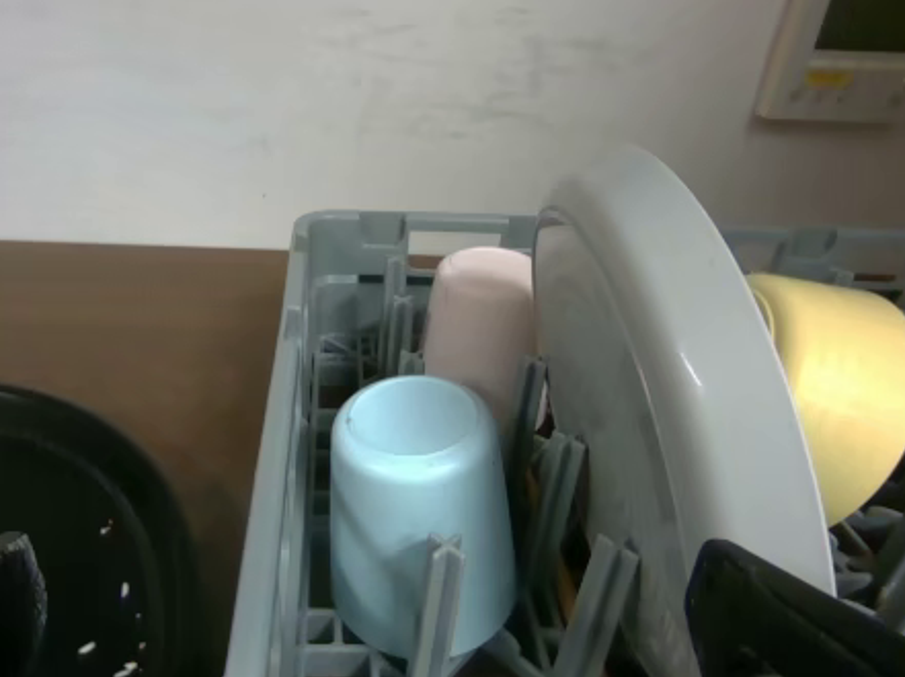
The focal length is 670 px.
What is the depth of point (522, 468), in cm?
30.3
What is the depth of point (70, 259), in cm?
59.1
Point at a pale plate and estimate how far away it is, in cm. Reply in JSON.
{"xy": [649, 370], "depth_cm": 14.9}
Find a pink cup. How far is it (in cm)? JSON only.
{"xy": [481, 319], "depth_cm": 31.8}
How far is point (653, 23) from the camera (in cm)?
53.2
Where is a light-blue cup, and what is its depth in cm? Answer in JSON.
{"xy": [411, 495], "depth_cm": 20.9}
